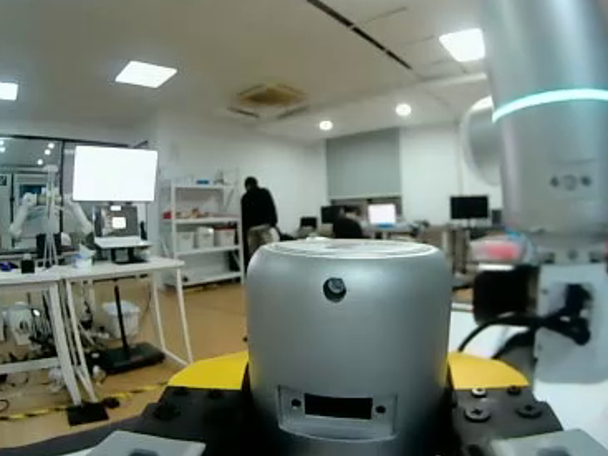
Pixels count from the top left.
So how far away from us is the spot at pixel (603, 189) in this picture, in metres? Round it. 0.13
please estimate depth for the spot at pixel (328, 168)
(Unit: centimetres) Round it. 637
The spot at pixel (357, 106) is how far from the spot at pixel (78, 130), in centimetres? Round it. 451
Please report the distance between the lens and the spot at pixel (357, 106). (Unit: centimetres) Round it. 475
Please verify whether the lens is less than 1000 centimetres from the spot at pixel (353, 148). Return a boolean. true
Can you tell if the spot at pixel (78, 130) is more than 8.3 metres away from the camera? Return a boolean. false
